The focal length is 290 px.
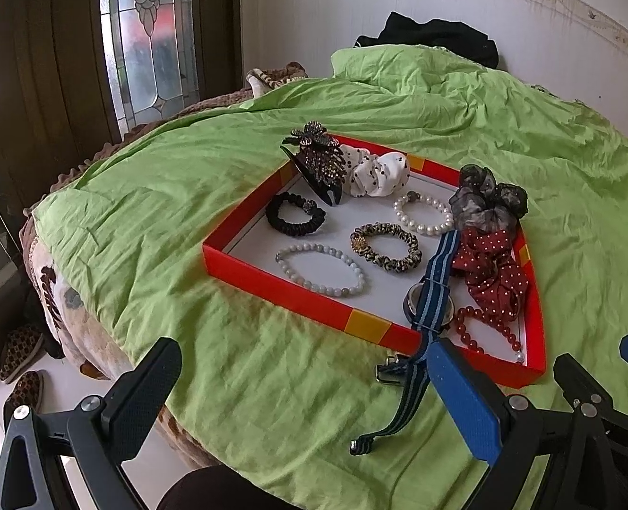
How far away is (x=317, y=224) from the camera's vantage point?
0.822 ft

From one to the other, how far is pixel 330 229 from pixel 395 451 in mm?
189

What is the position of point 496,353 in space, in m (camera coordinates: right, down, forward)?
(0.140, 0.075, 0.181)

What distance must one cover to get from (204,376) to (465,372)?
15.0 cm

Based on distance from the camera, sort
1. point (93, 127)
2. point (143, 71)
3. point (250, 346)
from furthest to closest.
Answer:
point (143, 71), point (93, 127), point (250, 346)

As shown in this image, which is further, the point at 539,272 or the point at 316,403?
the point at 539,272

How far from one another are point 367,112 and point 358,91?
0.10 m

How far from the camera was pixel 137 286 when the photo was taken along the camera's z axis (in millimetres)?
205

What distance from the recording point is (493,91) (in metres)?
0.49

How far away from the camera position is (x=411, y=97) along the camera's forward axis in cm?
53.8

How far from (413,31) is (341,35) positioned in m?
0.34

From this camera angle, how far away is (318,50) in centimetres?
91.1

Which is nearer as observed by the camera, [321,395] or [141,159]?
[321,395]

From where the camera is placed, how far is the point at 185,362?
168mm

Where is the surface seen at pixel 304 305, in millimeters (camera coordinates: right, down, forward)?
(-6, 33, 188)

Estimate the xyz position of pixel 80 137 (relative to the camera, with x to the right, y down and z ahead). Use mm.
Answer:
(-682, -346, 593)

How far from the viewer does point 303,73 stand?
2.391 ft

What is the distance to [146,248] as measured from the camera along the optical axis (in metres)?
0.23

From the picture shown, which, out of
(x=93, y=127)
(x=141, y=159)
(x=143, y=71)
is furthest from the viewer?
(x=143, y=71)

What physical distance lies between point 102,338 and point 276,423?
0.18 meters

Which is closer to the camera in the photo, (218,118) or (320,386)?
(320,386)

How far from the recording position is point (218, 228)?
213 mm

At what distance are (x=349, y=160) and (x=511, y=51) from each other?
2.785 feet
